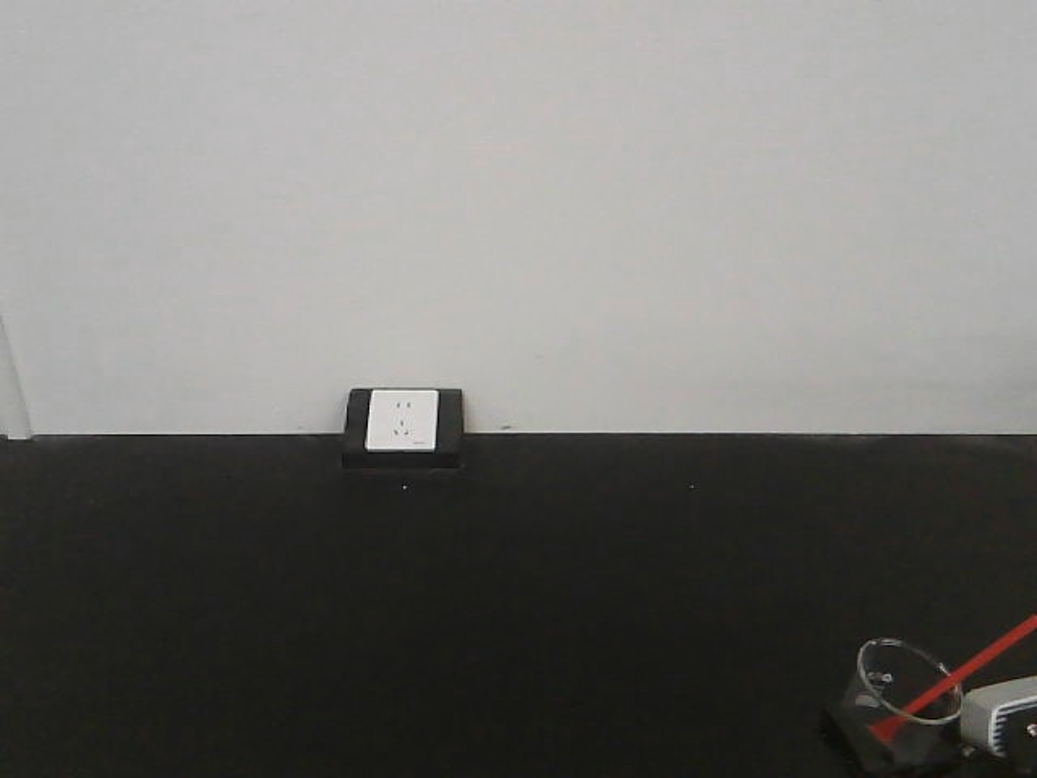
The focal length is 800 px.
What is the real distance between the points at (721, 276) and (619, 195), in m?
0.164
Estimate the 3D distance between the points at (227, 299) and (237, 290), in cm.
1.8
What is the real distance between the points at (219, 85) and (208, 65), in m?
0.022
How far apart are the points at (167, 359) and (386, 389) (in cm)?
28.8
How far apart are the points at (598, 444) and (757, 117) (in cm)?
44.3
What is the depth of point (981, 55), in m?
0.872
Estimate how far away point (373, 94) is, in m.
0.898
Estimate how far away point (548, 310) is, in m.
1.007
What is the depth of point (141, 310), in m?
1.008
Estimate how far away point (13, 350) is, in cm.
100.8
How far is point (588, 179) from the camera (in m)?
0.935
